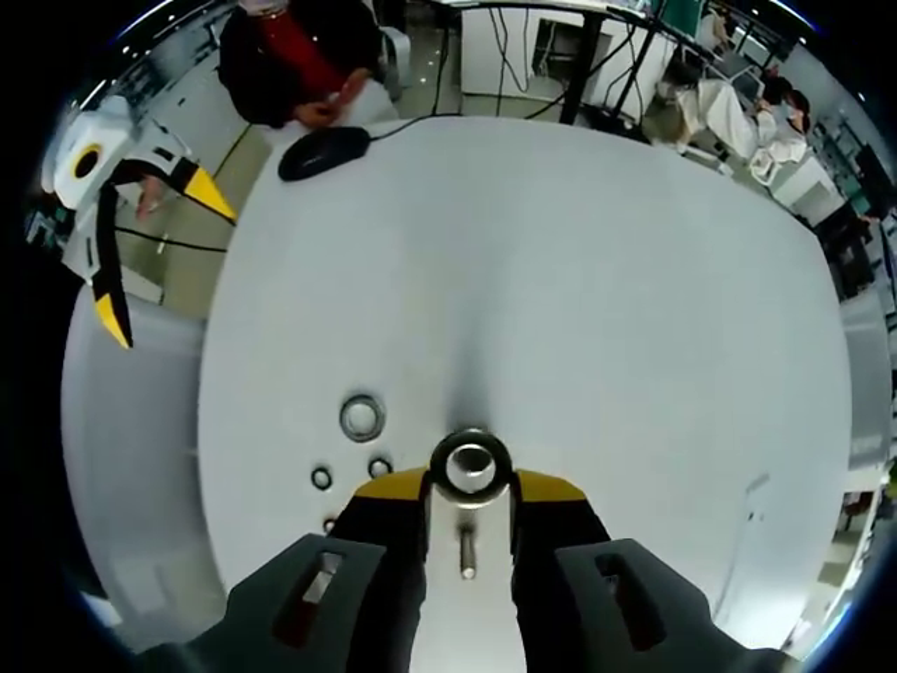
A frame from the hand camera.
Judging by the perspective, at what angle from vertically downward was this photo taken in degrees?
15°.

